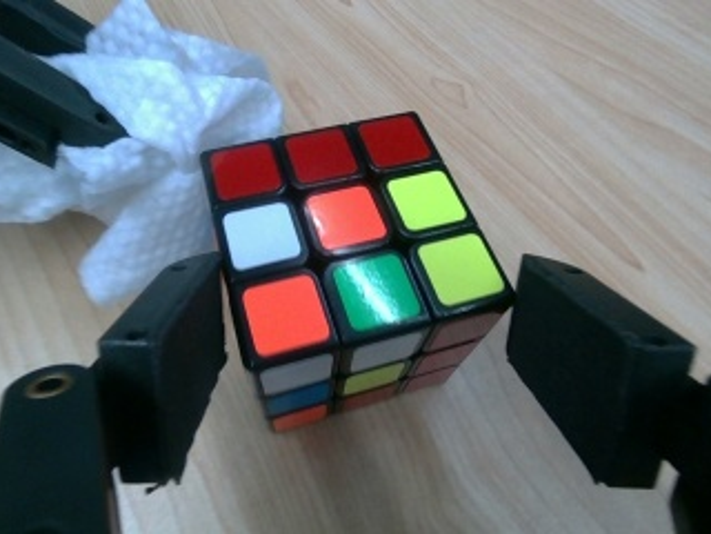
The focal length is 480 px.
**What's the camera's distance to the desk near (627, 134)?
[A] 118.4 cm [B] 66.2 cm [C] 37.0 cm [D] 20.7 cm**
[D]

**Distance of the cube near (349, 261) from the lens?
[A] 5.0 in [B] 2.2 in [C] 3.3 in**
[C]

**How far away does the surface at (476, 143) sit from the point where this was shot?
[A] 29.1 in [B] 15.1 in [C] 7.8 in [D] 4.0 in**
[C]

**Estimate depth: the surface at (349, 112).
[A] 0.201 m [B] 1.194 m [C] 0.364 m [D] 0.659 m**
[A]

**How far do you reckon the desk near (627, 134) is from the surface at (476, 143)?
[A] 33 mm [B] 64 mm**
[B]

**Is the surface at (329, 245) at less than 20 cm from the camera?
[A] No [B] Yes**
[B]

